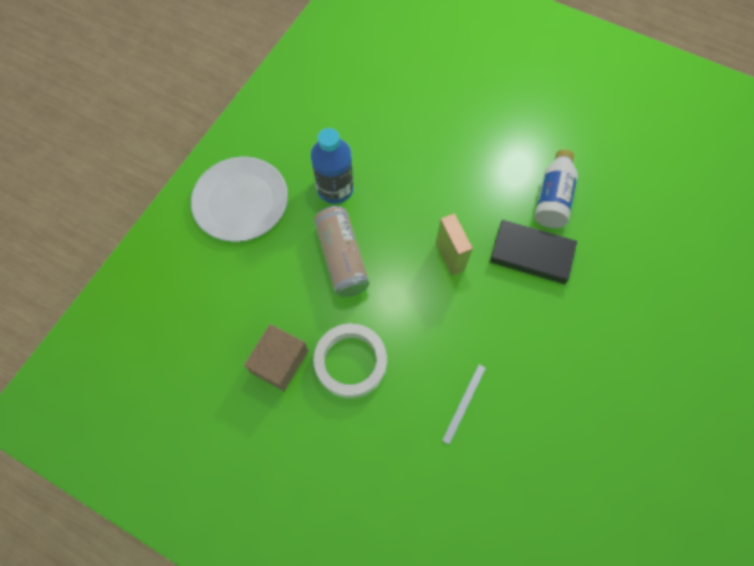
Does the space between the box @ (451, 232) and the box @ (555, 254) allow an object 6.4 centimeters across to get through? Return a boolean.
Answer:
False
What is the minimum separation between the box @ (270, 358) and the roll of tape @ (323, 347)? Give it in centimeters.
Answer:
1.3 centimeters
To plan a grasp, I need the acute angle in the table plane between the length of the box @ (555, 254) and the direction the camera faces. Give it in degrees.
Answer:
71°
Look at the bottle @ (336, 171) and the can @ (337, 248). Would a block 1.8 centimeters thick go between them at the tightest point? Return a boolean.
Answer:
True
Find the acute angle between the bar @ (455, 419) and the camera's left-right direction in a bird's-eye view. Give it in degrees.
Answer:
62°
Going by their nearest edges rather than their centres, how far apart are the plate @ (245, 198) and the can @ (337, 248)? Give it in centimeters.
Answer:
5.7 centimeters
